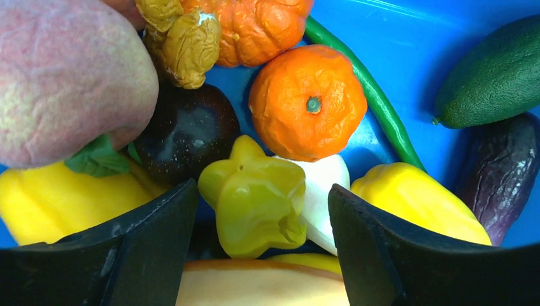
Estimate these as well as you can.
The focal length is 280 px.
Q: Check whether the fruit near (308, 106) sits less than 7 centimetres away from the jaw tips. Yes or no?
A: yes
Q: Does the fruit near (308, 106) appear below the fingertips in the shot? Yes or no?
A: no
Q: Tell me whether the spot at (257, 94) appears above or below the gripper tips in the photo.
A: above
